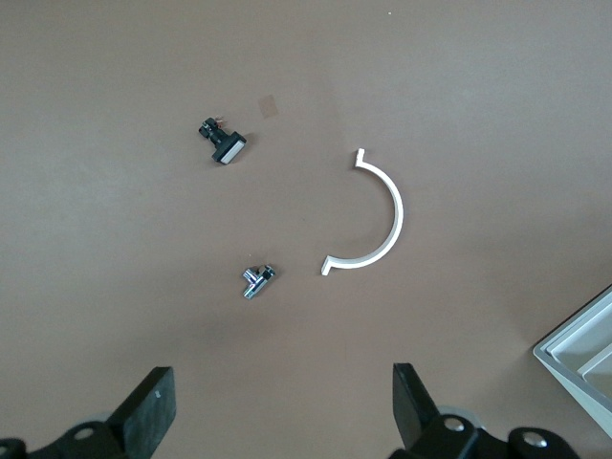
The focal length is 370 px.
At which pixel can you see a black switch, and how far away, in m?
[222, 142], 0.528 m

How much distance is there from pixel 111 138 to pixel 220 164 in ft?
0.551

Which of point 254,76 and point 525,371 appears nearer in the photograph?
point 254,76

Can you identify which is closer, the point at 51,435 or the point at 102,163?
the point at 102,163

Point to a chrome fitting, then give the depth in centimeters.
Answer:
(257,280), 56.2 centimeters

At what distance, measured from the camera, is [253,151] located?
550mm

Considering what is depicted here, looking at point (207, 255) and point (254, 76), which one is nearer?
point (254, 76)

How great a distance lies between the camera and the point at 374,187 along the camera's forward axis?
0.555 metres

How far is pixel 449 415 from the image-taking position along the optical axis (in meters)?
0.110

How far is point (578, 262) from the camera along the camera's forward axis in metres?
0.566

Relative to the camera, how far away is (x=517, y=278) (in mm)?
572

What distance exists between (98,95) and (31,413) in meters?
0.542

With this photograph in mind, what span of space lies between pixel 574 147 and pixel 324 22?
40.6 centimetres

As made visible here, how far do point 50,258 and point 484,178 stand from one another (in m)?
0.684

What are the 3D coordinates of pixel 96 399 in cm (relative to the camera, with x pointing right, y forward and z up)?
(-35.9, 62.0, -28.0)

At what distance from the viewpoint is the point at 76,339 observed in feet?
1.980

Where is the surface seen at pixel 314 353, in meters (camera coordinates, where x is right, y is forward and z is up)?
(0.008, 0.599, -0.194)

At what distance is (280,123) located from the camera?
1.782ft

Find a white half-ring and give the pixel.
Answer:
(399, 212)

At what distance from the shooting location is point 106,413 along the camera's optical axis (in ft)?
2.044
